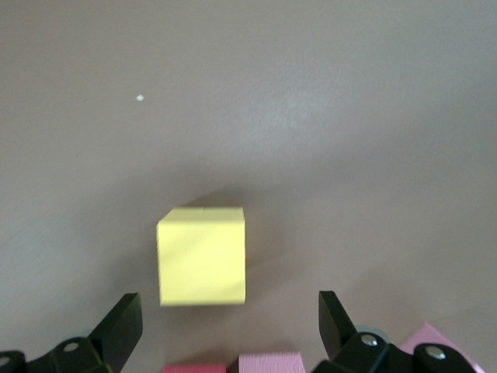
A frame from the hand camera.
Relative to the jaws, the side-to-side position of the yellow block seen at <200, 240> is 2.6 cm left.
The alignment correction needed for the pink block seen at <427, 334> in the gripper's own frame is 18.2 cm right and 9.5 cm down.
To point straight at the yellow block seen at <200, 240>, the robot's hand shifts in its camera picture up.
The z-distance from the camera to the yellow block seen at <200, 240> is 22.4 cm.
